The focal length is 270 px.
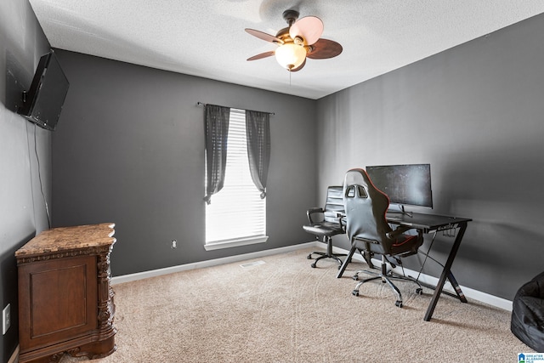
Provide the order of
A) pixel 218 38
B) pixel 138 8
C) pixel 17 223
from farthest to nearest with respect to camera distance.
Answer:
1. pixel 218 38
2. pixel 138 8
3. pixel 17 223

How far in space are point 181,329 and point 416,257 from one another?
9.35ft

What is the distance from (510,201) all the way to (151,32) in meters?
3.90

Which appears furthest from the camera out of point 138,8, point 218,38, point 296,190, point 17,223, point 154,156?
point 296,190

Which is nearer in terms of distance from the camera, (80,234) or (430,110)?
(80,234)

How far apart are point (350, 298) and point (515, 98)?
99.8 inches

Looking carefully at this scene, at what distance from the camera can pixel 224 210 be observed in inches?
160

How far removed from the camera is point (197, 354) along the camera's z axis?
194 centimetres

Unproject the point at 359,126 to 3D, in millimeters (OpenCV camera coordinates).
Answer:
(1359, -862, 4164)

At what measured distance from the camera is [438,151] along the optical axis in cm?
316

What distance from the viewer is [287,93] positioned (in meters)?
4.69

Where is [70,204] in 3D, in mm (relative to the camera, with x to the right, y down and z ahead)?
(-2298, 261, 3039)

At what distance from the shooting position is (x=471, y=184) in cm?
285

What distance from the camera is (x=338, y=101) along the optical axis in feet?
14.9

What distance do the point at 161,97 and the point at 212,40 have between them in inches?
46.7

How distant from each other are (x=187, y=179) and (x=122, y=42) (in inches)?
69.5

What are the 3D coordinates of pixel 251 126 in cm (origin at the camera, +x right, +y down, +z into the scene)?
(-33, -88, 425)

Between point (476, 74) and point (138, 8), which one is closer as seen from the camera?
point (138, 8)

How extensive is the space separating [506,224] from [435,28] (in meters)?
2.03

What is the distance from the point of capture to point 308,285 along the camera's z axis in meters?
3.17

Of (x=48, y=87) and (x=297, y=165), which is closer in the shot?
(x=48, y=87)

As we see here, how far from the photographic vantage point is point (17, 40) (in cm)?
197

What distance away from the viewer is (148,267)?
3.47 metres
